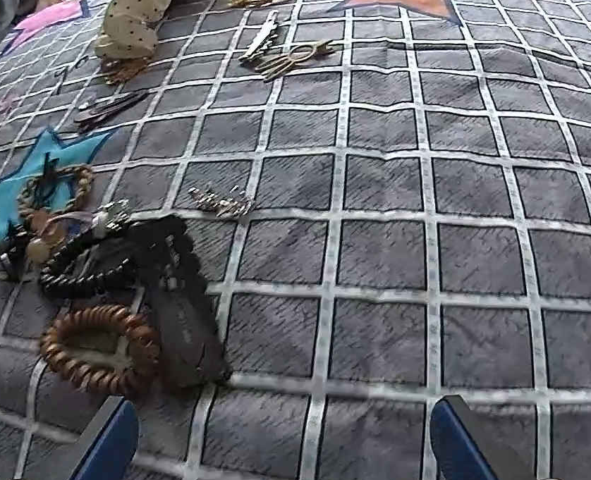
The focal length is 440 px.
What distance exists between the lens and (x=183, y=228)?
0.192 metres

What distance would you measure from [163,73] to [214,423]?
0.257m

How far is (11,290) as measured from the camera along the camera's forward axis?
0.206 meters

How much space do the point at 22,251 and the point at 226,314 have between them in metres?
0.134

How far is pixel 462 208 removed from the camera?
0.619ft

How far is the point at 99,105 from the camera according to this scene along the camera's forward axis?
0.296 m

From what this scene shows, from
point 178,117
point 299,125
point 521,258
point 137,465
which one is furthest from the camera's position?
point 178,117

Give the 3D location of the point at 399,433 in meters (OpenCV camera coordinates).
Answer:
(0.037, 0.067, 0.138)

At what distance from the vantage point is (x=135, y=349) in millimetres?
157

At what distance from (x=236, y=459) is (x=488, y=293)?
11.7 centimetres

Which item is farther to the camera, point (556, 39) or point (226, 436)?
point (556, 39)

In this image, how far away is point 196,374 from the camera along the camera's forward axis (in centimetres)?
15.7

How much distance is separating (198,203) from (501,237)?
14.5 cm

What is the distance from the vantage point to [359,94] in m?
0.246

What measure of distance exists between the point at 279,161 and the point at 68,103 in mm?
211

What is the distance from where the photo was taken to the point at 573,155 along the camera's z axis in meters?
0.198

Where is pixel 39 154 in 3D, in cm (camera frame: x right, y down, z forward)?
(-18.7, -6.9, 27.8)

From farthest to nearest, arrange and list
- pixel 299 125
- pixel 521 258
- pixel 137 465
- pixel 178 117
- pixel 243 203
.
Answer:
1. pixel 178 117
2. pixel 299 125
3. pixel 243 203
4. pixel 521 258
5. pixel 137 465

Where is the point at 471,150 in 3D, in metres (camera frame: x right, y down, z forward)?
(0.090, -0.048, 0.208)

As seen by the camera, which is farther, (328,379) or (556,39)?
(556,39)

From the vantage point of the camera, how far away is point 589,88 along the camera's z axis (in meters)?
0.230

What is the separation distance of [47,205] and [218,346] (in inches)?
6.23

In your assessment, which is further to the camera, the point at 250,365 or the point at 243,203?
the point at 243,203
